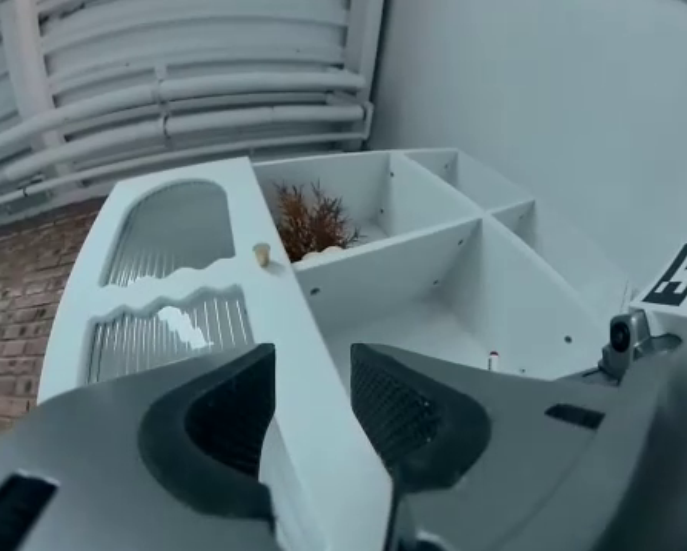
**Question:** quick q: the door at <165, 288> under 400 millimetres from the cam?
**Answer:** yes

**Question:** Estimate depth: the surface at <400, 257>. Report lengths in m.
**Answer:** Its depth is about 0.378 metres.

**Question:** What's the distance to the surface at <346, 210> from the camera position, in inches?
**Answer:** I'd say 26.4 inches.

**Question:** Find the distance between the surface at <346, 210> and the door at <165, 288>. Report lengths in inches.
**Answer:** I'd say 21.4 inches.

